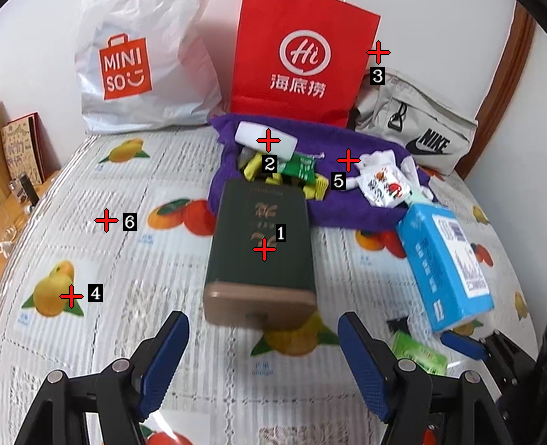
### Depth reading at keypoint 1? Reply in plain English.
It's roughly 18.1 cm from the lens.

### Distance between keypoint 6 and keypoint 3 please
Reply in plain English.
approx 61.7 cm

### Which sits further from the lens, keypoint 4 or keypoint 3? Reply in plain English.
Keypoint 3 is farther.

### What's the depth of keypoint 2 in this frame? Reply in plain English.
About 28.6 cm.

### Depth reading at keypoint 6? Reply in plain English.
Around 23.9 cm.

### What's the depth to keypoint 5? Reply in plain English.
I'd estimate 41.2 cm.

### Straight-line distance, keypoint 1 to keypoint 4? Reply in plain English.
They're about 19.4 cm apart.

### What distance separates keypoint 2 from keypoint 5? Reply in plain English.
Estimated: 18.7 cm.

